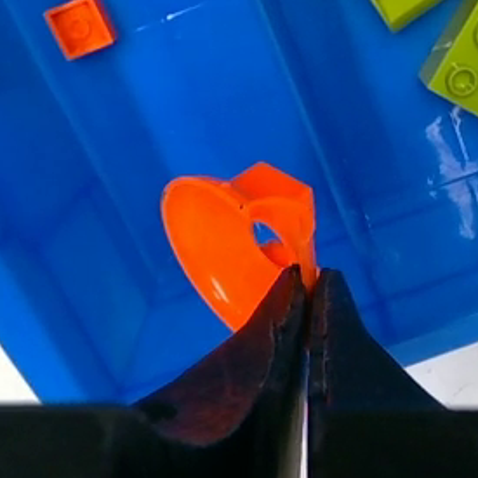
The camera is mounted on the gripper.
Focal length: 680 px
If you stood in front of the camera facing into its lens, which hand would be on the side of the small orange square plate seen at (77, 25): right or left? Right.
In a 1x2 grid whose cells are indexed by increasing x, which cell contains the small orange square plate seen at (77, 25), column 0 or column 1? Column 0.
